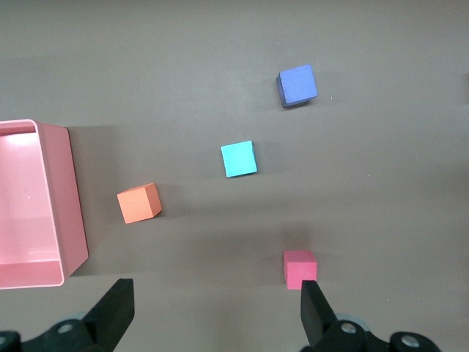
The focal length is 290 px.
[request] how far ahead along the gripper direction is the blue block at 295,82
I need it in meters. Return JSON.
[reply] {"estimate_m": 0.369}
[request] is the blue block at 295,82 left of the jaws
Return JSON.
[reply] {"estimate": false}
